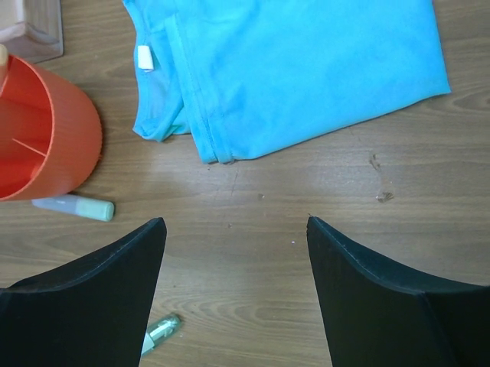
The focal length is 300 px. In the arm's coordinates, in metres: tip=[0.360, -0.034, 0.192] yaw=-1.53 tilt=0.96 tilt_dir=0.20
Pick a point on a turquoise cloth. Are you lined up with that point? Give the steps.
Turquoise cloth: at (257, 76)
Spot straight below the gripper: (280, 214)
Error right in the picture ≈ -0.018 m
Error up in the picture ≈ 0.144 m
Picture right, in the arm's axes = (cos(yaw), sin(yaw)) = (cos(-1.53), sin(-1.53)) = (0.041, -0.999)
Picture up, in the arm's axes = (-sin(yaw), cos(yaw)) = (0.999, 0.041)
Move = error right * picture right + error up * picture up = -0.018 * (0.041, -0.999) + 0.144 * (0.999, 0.041) = (0.143, 0.024) m
Target = tip + move = (0.360, -0.034) + (0.143, 0.024) = (0.503, -0.010) m
Distance to move = sqrt(0.143^2 + 0.024^2) = 0.145 m
Lined up (within 0.02 m)? 0.145 >= 0.02, so no
